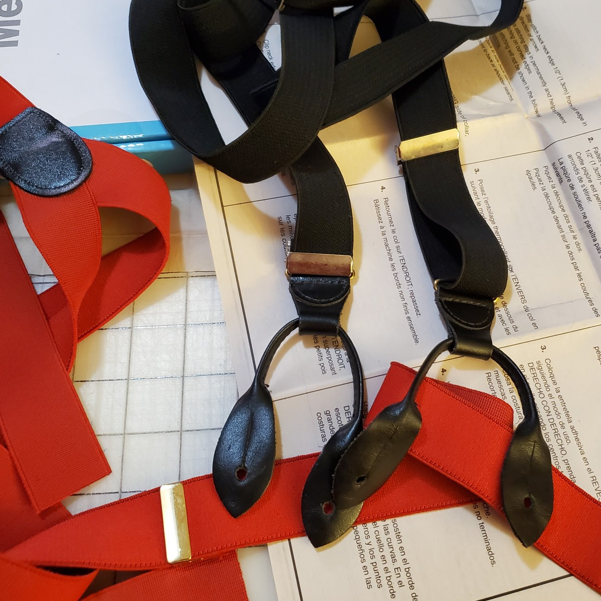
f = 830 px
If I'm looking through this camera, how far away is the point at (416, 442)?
40.1 cm.
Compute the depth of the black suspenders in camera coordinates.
44.8 cm.
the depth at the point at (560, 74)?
49.9 cm.
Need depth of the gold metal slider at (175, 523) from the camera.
38.6 cm.
